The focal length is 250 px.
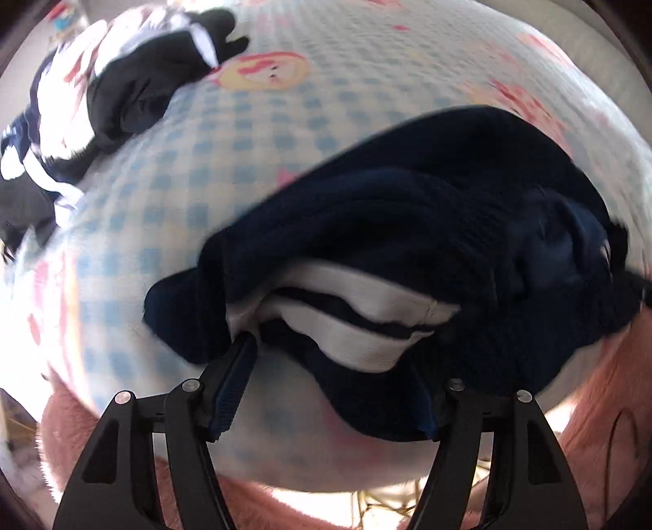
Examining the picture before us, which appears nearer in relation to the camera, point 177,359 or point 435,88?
point 177,359

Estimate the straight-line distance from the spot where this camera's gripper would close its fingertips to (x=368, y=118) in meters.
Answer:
0.165

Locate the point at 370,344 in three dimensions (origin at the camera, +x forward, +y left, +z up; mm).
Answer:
(80, -16, -24)

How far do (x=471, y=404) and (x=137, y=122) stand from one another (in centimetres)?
33.3

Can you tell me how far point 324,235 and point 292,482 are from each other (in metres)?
0.129

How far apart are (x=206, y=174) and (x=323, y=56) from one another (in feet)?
0.702

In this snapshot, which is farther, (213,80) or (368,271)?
(213,80)

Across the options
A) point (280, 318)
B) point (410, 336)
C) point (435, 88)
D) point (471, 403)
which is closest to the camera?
point (471, 403)

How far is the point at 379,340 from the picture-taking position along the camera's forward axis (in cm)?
7.8

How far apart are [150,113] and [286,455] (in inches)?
12.37

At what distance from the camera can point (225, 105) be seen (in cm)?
18.2

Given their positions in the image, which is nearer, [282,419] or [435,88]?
[282,419]

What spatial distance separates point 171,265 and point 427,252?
12.8 centimetres

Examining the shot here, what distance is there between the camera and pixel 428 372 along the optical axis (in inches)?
3.16

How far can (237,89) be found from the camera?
0.193 m

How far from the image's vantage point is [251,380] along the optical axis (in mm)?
113

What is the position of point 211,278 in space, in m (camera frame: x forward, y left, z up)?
(0.099, 0.046, -0.003)

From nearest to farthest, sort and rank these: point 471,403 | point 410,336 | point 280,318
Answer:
1. point 471,403
2. point 410,336
3. point 280,318

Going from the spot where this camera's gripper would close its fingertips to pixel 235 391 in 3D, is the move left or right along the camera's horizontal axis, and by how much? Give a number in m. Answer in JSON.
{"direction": "left", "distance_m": 0.031}

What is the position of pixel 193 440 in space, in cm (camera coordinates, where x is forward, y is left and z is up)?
(4.9, 3.3, -4.4)

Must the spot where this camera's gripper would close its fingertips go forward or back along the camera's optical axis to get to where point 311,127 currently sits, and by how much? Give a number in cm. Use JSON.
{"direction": "forward", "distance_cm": 3.6}

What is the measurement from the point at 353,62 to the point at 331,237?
0.862 feet

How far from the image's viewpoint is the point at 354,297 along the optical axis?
7.9cm

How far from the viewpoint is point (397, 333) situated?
78 mm

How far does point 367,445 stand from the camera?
4.19 inches

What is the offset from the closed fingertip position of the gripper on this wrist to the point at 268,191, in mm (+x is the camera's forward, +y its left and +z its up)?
(14, 31, 83)

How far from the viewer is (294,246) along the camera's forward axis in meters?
0.082
